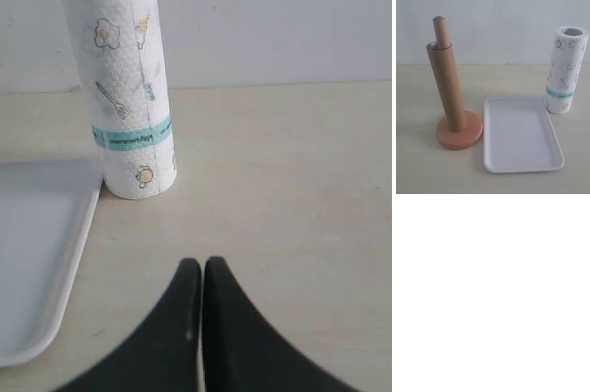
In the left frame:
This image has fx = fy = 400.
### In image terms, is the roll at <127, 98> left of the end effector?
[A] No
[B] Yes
B

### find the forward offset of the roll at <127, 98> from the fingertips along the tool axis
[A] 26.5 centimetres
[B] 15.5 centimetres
A

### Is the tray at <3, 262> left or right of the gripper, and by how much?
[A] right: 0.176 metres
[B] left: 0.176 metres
B

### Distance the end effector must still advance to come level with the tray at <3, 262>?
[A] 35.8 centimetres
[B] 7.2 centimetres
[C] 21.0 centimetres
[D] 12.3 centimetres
C

